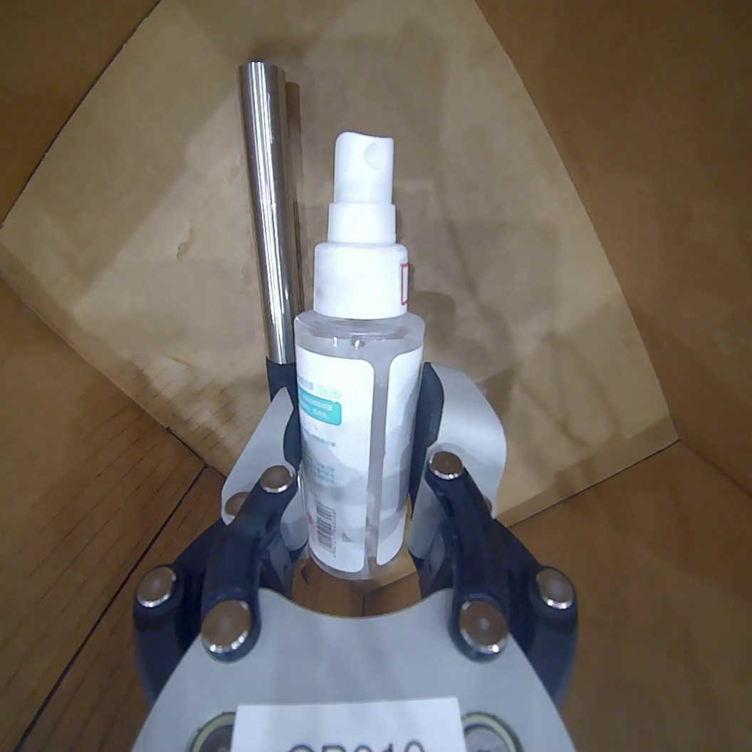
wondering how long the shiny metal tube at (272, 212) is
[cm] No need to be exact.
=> 11 cm
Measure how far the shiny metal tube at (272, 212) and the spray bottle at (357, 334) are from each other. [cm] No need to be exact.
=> 7 cm
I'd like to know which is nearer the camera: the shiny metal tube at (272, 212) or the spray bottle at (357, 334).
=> The spray bottle
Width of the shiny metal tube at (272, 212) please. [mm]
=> 18 mm
